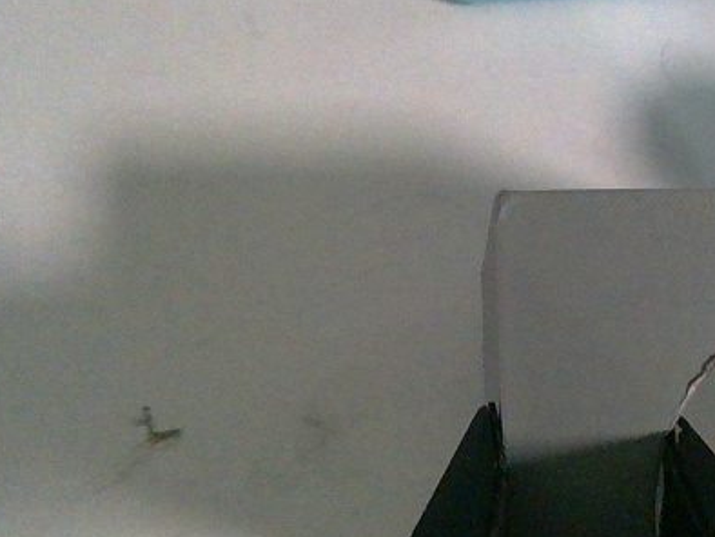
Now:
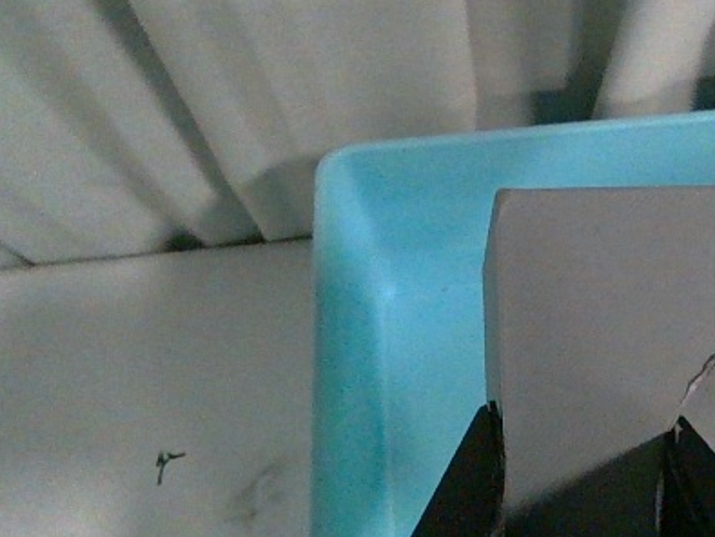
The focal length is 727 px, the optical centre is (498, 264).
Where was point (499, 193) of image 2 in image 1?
moved
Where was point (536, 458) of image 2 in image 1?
moved
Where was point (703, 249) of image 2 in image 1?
moved
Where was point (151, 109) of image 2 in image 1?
out of view
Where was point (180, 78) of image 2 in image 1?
out of view
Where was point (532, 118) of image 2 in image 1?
out of view
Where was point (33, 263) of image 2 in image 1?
out of view
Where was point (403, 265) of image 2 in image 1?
out of view
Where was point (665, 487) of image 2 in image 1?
on the gripper
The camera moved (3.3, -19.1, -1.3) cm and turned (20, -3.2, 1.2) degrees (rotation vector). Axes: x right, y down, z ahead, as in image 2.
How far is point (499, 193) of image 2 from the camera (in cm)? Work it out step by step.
Same point in image 1: it moved, so can't triangulate
Estimated depth ≈ 10.6 cm
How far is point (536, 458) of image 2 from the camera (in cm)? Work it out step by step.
Same point in image 1: it moved, so can't triangulate
Estimated depth ≈ 9.3 cm
